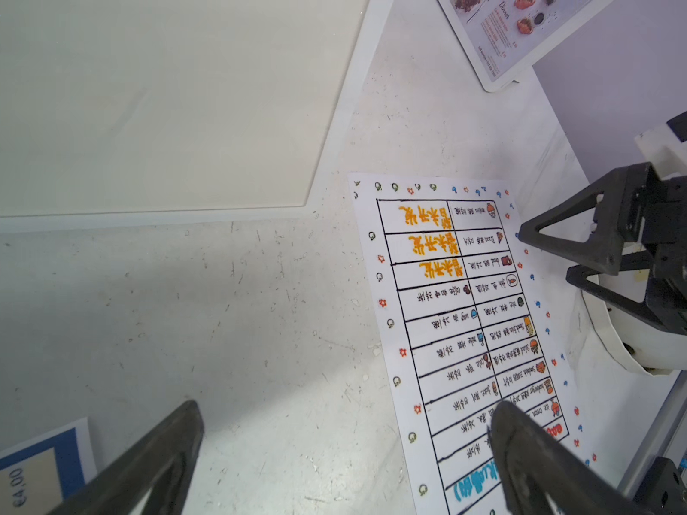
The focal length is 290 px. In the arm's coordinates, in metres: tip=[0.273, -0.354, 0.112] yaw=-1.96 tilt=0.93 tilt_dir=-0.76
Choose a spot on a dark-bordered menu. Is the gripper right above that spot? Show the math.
Dark-bordered menu: at (13, 473)
Where the gripper would land: (285, 398)
Gap right in the picture: about -0.112 m
Gap up in the picture: about -0.023 m
Picture right, in the arm's axes = (cos(yaw), sin(yaw)) = (cos(-1.96), sin(-1.96)) = (-0.379, -0.925)
Picture up, in the arm's axes = (-sin(yaw), cos(yaw)) = (0.925, -0.379)
Move = gap right * picture right + gap up * picture up = -0.112 * (-0.379, -0.925) + (-0.023) * (0.925, -0.379) = (0.021, 0.112) m
New position = tip + move = (0.273, -0.354) + (0.021, 0.112) = (0.294, -0.242) m
Distance to move = sqrt(0.021^2 + 0.112^2) = 0.114 m
Lined up (within 0.02 m)? 0.114 >= 0.02, so no
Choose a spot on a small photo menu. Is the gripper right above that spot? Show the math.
Small photo menu: at (505, 35)
Where the gripper would land: (285, 398)
Gap right in the picture: about 0.216 m
Gap up in the picture: about 0.358 m
Picture right, in the arm's axes = (cos(yaw), sin(yaw)) = (cos(-1.96), sin(-1.96)) = (-0.379, -0.925)
Picture up, in the arm's axes = (-sin(yaw), cos(yaw)) = (0.925, -0.379)
Move = gap right * picture right + gap up * picture up = 0.216 * (-0.379, -0.925) + 0.358 * (0.925, -0.379) = (0.249, -0.335) m
New position = tip + move = (0.273, -0.354) + (0.249, -0.335) = (0.522, -0.689) m
Distance to move = sqrt(0.249^2 + (-0.335)^2) = 0.417 m
Lined up (within 0.02 m)? 0.417 >= 0.02, so no
